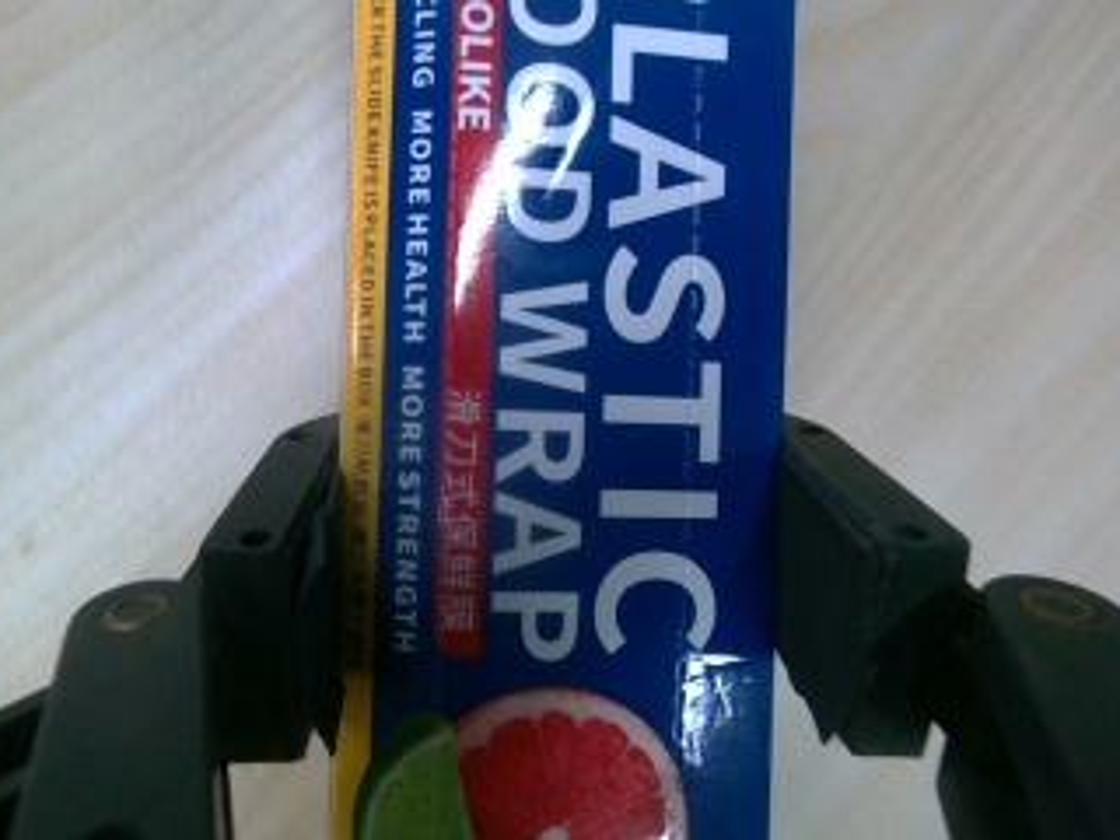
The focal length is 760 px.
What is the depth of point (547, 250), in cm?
8.9
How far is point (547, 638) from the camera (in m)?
0.086
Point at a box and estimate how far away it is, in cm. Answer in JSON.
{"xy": [572, 152], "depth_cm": 8.9}
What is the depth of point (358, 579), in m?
0.087
